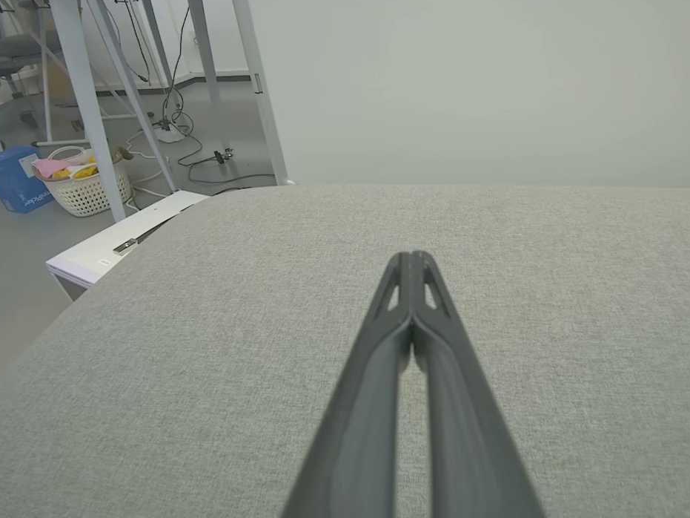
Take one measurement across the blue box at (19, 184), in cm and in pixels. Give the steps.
True size ~ 23.0 cm
Endpoints: (6, 149), (29, 211)
Size in pixels = sqrt((29 - 6)**2 + (211 - 149)**2) = 66 px
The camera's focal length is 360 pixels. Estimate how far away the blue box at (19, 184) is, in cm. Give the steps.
Distance = focal length * true size / size in pixels = 360 * 23.0 / 66 = 125.5 cm
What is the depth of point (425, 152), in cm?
69.1
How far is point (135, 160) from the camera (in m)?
1.592
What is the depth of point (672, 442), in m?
0.194
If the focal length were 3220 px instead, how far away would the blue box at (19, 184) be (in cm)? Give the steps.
Distance = focal length * true size / size in pixels = 3220 * 23.0 / 66 = 1122.1 cm
